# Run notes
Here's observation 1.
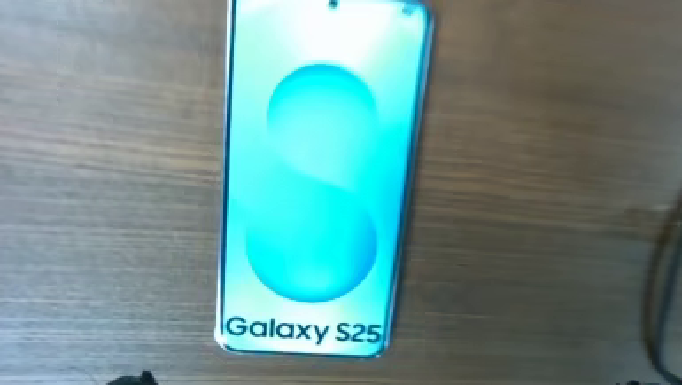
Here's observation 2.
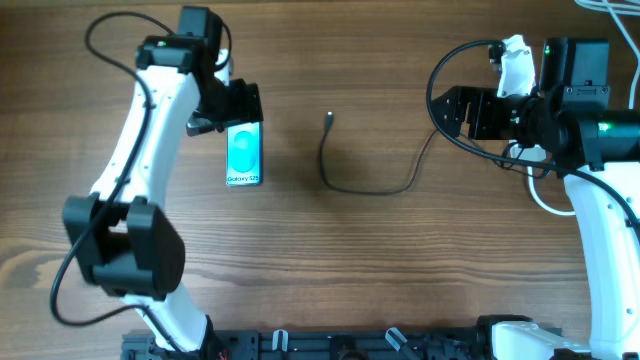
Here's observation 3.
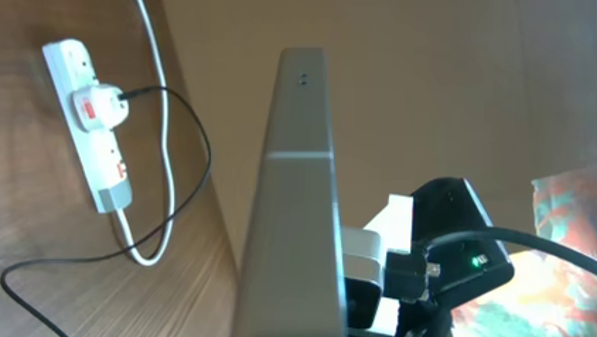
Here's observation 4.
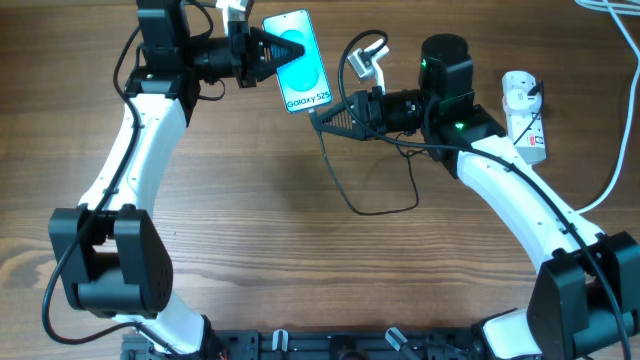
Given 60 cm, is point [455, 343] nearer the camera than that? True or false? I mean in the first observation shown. True
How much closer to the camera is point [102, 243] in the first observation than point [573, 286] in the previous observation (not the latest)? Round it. 257 cm
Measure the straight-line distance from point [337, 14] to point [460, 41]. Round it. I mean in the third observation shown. ~23 cm
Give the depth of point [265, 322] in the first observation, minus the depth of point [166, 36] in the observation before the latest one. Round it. -65 cm
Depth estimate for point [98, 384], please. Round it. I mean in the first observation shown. ~25 cm
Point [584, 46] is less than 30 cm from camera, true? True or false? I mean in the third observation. False
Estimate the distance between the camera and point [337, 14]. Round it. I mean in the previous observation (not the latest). ~87 cm
